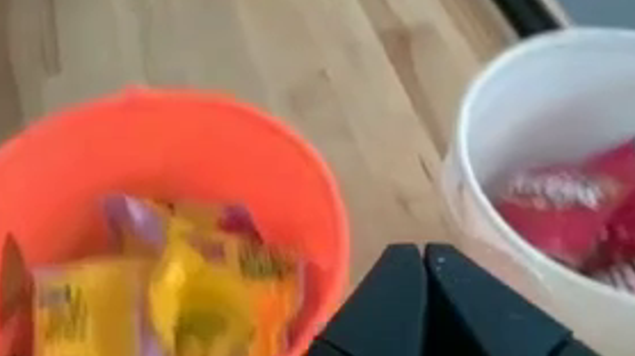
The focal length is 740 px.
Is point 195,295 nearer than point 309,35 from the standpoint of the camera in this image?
Yes

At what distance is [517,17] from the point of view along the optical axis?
51.1cm

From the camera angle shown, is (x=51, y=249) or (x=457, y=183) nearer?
(x=457, y=183)

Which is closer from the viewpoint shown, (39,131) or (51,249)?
(39,131)

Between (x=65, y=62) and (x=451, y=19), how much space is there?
0.871ft

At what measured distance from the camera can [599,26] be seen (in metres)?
1.895

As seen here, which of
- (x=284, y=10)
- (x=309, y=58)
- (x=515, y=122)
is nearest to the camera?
(x=515, y=122)

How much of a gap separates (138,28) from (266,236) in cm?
25.1

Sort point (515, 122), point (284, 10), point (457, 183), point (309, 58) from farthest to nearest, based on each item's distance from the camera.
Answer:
1. point (284, 10)
2. point (309, 58)
3. point (515, 122)
4. point (457, 183)

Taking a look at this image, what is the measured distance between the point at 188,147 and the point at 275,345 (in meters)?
0.093

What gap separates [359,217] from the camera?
40.9 cm

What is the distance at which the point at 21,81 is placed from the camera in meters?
0.483

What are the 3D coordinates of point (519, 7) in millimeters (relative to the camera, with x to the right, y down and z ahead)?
(144, -121, 514)

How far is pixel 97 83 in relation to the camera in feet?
1.577

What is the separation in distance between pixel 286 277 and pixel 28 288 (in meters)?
0.102

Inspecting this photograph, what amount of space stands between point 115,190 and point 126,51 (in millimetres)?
207

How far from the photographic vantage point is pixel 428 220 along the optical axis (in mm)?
408

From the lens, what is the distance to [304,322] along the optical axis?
0.961 ft

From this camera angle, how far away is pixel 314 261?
0.308m

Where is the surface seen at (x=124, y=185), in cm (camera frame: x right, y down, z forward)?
(-8.2, 0.3, 32.1)

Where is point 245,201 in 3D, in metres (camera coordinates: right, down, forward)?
(-0.031, 0.010, 0.326)

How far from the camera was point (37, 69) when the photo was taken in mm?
489

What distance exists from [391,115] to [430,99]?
0.029m
